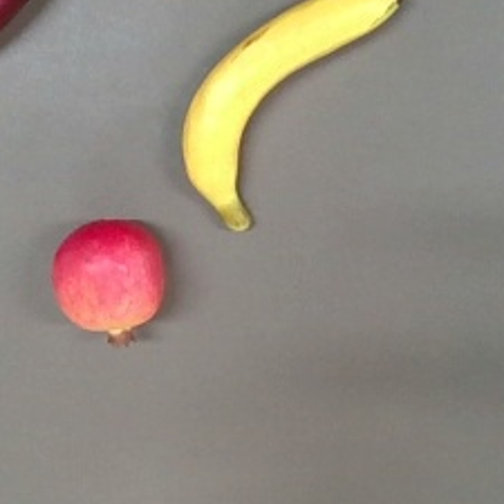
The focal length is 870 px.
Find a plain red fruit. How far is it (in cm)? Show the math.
Pixel: (110, 274)
Edges: (108, 220), (108, 339)
Span in pixels = 339 − 220 = 119 px
Real span ≈ 8.1 cm
Distance from the camera = focal length × real span ÷ span in pixels = 870 × 8.1 ÷ 119 = 59.2 cm
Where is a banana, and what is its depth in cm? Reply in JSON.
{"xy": [343, 14], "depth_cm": 55.4}
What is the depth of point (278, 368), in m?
0.648
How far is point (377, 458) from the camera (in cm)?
66.0
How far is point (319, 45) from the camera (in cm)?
56.1
